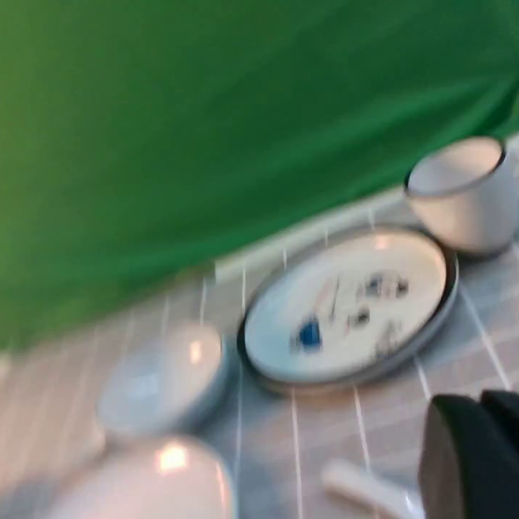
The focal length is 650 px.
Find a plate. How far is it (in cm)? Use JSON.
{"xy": [347, 312], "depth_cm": 54.5}
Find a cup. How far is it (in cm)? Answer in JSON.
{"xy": [460, 182], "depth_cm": 50.8}
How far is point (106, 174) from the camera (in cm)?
70.7
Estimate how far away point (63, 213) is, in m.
0.737
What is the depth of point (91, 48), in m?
0.636
